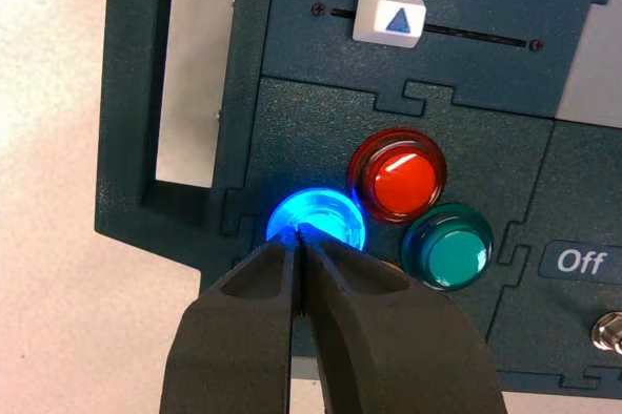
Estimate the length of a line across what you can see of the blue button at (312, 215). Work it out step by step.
Actual size ≈ 2.8 cm
Endpoints: (274, 211), (363, 221)
Apparent size = sqrt((363 - 274)^2 + (221 - 211)^2) = 90 px
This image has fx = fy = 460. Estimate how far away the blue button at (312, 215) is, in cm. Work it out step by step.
Depth = focal length * actual size / apparent size = 460 * 2.8 / 90 = 14.3 cm
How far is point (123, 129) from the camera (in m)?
0.144
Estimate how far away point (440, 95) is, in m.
0.146
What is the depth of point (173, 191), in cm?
16.3
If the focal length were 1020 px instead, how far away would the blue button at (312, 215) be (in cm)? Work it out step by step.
Depth = focal length * actual size / apparent size = 1020 * 2.8 / 90 = 31.7 cm
